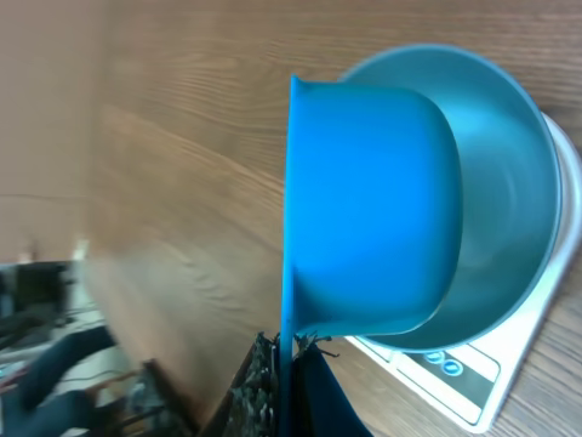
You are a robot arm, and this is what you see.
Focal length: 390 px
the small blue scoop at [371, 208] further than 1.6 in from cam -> Yep
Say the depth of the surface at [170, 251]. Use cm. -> The surface at [170, 251] sits about 61.0 cm away.
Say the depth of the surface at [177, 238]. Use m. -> Its depth is about 0.595 m.
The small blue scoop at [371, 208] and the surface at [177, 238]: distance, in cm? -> The distance is about 54.0 cm.
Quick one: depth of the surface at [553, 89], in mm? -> Roughly 250 mm from the viewpoint.
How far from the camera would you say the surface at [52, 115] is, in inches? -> That's 31.1 in.
